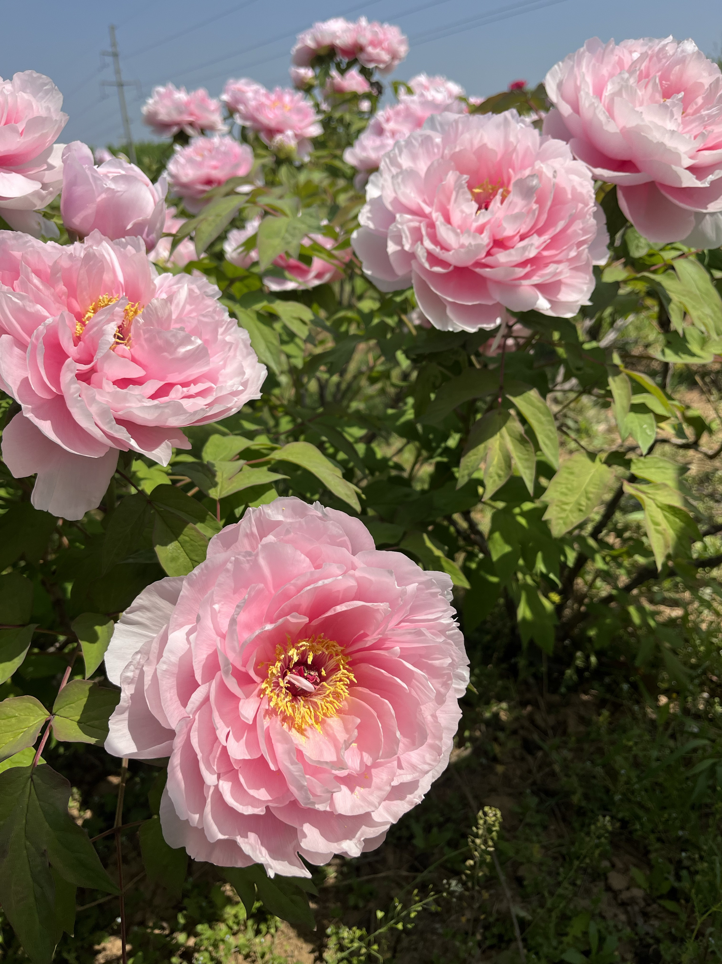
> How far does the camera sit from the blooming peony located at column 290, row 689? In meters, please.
I'd say 0.426 m.
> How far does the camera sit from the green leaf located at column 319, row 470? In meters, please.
I'd say 0.537 m.
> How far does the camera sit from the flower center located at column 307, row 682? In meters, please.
I'd say 0.413 m.
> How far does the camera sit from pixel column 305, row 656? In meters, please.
I'd say 0.430 m.
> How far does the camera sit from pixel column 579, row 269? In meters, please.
I'd say 0.550 m.
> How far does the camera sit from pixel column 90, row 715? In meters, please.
I'd say 0.442 m.
